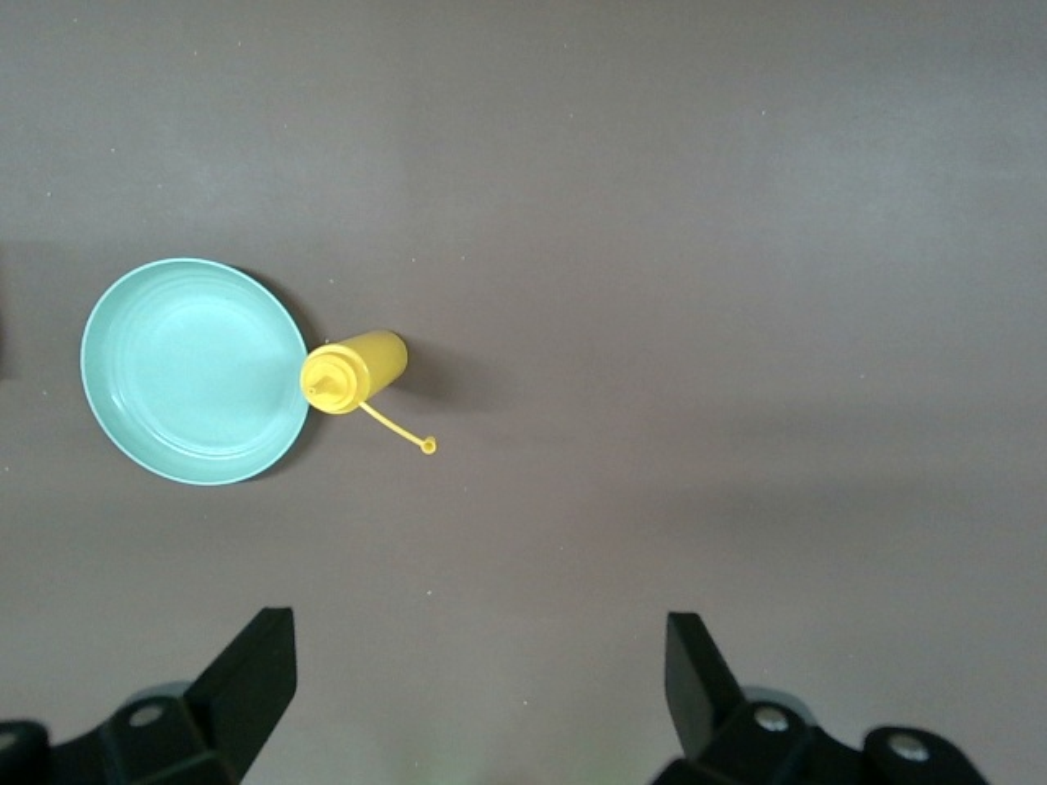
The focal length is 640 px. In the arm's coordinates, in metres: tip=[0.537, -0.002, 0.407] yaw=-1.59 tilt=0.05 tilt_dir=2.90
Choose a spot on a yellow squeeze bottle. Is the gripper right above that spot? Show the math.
Yellow squeeze bottle: at (355, 373)
Where the gripper would land: (516, 385)
Error right in the picture ≈ -0.101 m
Error up in the picture ≈ 0.032 m
Picture right, in the arm's axes = (cos(yaw), sin(yaw)) = (cos(-1.59), sin(-1.59)) = (-0.019, -1.000)
Picture up, in the arm's axes = (-sin(yaw), cos(yaw)) = (1.000, -0.019)
Move = error right × picture right + error up × picture up = -0.101 × (-0.019, -1.000) + 0.032 × (1.000, -0.019) = (0.034, 0.100) m
Goal = tip + move = (0.537, -0.002) + (0.034, 0.100) = (0.571, 0.098) m
Distance to move = √(0.034² + 0.100²) = 0.106 m
Lined up (within 0.02 m)? 0.106 ≥ 0.02, so no
